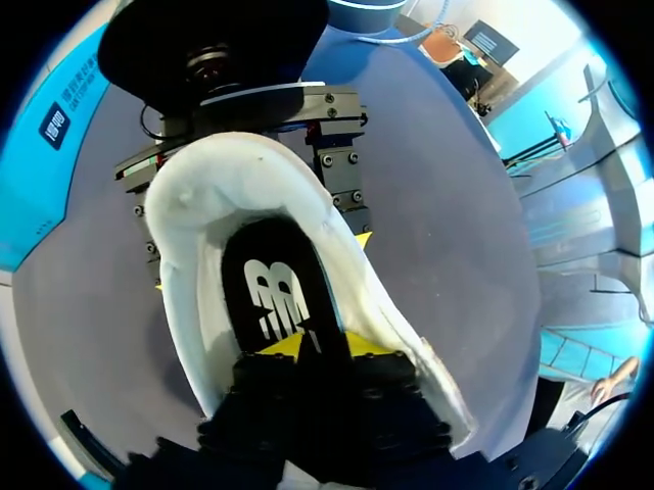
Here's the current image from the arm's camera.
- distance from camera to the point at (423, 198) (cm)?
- around 19.4 centimetres
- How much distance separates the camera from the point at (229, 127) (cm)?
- around 7.4 centimetres
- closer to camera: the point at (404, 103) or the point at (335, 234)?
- the point at (335, 234)
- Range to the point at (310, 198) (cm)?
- around 6.0 centimetres
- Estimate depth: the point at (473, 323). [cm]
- around 18.4 centimetres
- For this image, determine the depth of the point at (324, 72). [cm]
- around 20.3 centimetres
